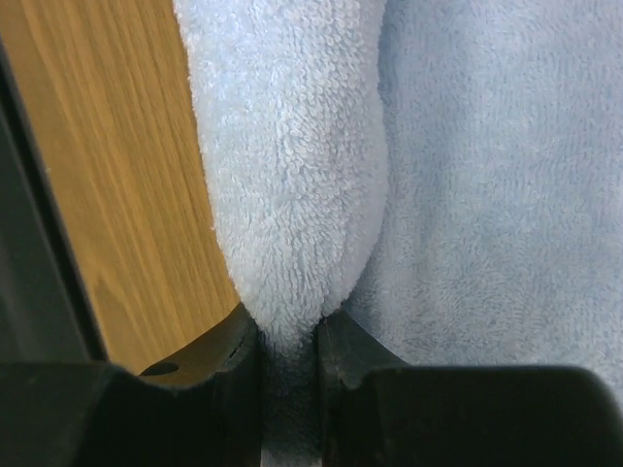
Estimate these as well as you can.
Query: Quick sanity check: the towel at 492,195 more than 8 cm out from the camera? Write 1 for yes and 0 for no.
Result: 1
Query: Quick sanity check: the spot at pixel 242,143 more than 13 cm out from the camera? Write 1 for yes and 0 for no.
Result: 0
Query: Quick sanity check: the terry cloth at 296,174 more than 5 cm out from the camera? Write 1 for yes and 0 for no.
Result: 1
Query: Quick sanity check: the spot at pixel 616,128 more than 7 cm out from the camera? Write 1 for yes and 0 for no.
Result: 1
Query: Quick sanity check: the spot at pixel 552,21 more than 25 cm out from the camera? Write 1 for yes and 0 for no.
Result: 0
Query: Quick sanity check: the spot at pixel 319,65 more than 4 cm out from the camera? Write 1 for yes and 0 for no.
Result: 1
